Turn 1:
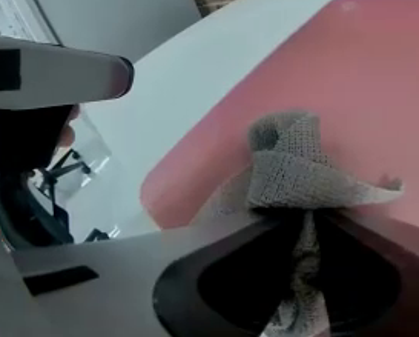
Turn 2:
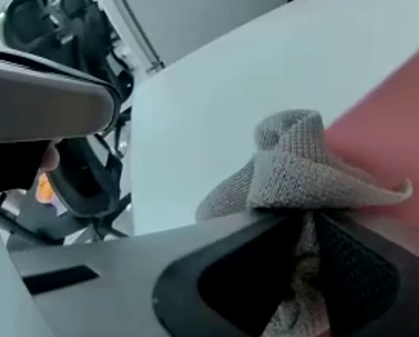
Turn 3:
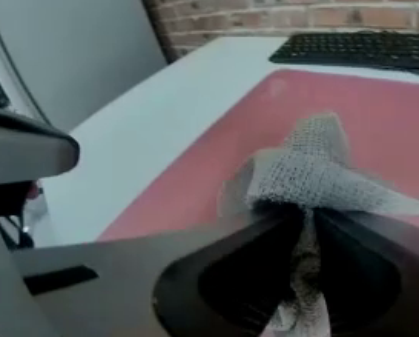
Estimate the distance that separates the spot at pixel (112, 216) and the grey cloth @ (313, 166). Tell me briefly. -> Best guess: 27 cm.
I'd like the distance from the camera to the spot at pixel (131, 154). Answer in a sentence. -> The spot at pixel (131, 154) sits about 38 cm away.
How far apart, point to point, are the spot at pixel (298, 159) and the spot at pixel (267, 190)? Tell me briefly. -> About 2 cm, straight-line.
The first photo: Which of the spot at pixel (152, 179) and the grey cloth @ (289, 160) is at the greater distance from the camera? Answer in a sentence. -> The spot at pixel (152, 179) is further.
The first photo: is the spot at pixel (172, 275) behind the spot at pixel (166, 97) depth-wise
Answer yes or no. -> no
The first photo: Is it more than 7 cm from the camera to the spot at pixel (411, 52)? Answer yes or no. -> yes
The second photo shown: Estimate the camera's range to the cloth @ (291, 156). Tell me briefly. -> 10 cm.
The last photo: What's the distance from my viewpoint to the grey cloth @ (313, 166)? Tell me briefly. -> Depth: 10 cm.
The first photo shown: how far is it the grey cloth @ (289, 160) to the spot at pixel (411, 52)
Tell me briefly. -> ~19 cm
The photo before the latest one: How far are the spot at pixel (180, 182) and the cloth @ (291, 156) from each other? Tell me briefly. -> Roughly 13 cm in a straight line.
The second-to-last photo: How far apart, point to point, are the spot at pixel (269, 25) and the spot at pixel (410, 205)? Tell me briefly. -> About 37 cm apart.
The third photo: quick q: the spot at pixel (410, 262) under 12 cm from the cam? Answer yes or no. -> yes
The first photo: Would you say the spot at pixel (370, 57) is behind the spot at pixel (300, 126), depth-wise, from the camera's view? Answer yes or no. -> yes
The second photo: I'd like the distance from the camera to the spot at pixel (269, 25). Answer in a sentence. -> The spot at pixel (269, 25) sits about 35 cm away.
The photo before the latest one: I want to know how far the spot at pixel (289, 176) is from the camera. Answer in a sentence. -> I'd estimate 10 cm.
